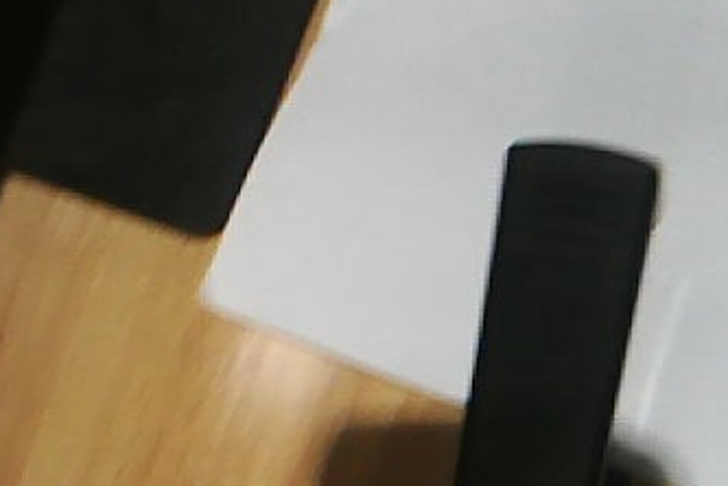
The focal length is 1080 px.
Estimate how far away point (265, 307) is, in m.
0.337
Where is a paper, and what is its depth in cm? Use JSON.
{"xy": [689, 130], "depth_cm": 30.3}
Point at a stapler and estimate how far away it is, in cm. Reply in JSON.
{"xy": [547, 436], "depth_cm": 24.0}
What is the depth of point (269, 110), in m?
0.346
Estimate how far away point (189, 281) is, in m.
0.350
